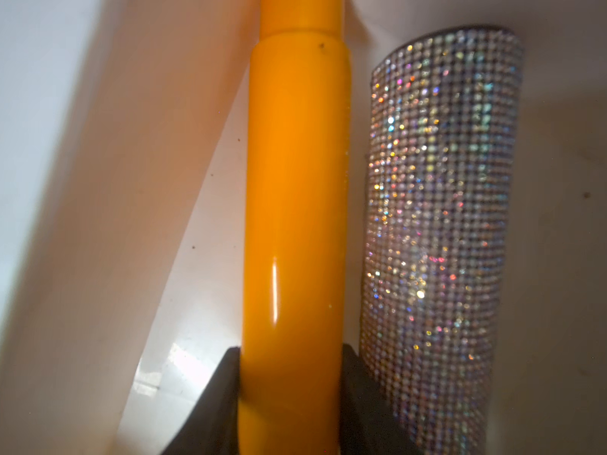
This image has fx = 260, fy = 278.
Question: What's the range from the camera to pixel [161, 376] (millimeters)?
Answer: 118 millimeters

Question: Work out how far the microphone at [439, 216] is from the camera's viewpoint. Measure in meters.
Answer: 0.074 meters

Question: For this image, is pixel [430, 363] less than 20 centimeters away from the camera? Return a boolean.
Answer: true

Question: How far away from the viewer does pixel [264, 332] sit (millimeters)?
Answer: 75 millimeters

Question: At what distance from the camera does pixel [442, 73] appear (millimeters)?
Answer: 71 millimeters

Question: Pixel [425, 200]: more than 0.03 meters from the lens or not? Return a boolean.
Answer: true

